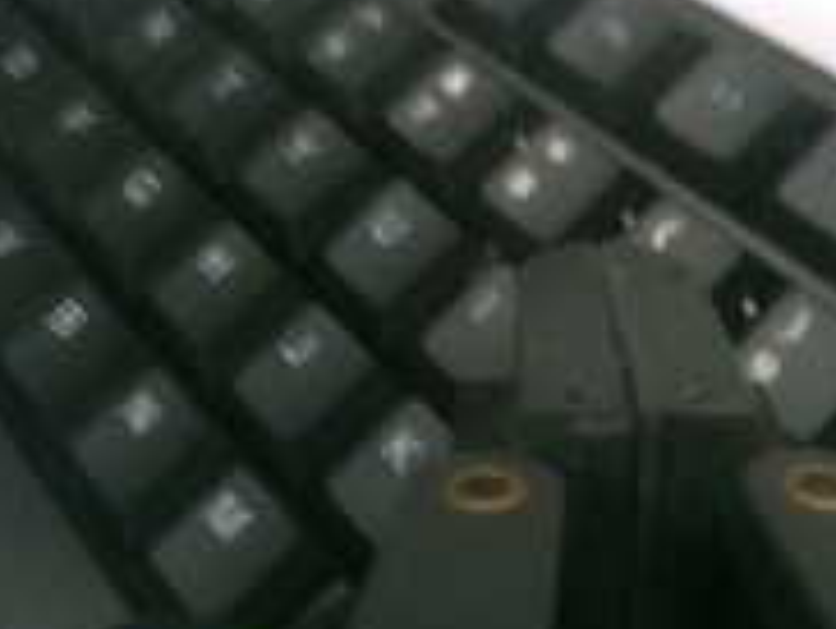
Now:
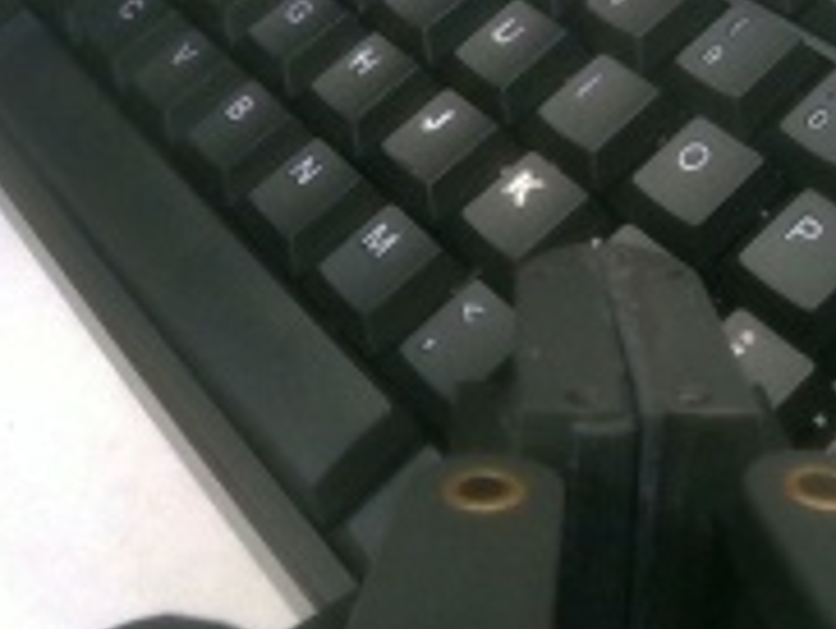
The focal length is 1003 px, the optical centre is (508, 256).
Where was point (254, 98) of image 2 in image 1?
[86, 307]
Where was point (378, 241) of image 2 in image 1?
[226, 519]
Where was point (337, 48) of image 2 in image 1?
[186, 241]
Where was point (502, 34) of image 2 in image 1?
[383, 231]
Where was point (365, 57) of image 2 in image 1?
[219, 257]
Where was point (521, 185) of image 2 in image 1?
[400, 447]
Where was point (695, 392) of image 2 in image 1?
on the gripper
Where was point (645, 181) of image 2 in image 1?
hidden
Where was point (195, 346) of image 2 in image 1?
out of view
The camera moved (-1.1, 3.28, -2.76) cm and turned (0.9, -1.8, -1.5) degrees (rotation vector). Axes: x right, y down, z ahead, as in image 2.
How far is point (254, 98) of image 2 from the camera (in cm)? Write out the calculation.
Match in image 1: (86, 307)
Lens distortion: small
With the camera's turn undone = (86, 307) rotated by (-0.9, 1.8, 1.5) degrees = (121, 312)
Parallax in y = 312 - 98 = 214 px
Pixels from centre = 312 - 256 = 56 px
Depth = (focal length * move down - pixels from centre * move ahead) / parallax = (1003 * 3.28 - 56 * (-2.76)) / 214 = (3289.84 - (-154.56)) / 214 = 3444.4 / 214 = 16.1 cm
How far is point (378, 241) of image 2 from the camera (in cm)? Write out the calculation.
Match in image 1: (226, 519)
Lens distortion: small
With the camera's turn undone = (226, 519) rotated by (-0.9, 1.8, 1.5) degrees = (252, 527)
Parallax in y = 527 - 241 = 286 px
Pixels from centre = 527 - 256 = 271 px
Depth = (focal length * move down - pixels from centre * move ahead) / parallax = (1003 * 3.28 - 271 * (-2.76)) / 286 = (3289.84 - (-747.96)) / 286 = 4037.8 / 286 = 14.1 cm
